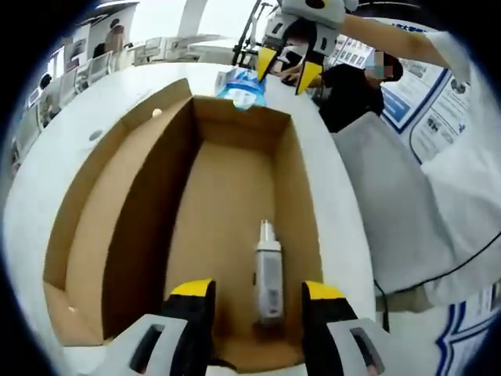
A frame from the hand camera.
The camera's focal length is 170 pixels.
farther item, the brown cardboard shoe box at [235, 196] vs the white table at [329, 157]: the white table
the blue-and-white soft packet at [243, 87] observed depth: 37 cm
the small white bottle at [269, 274]_width: 3 cm
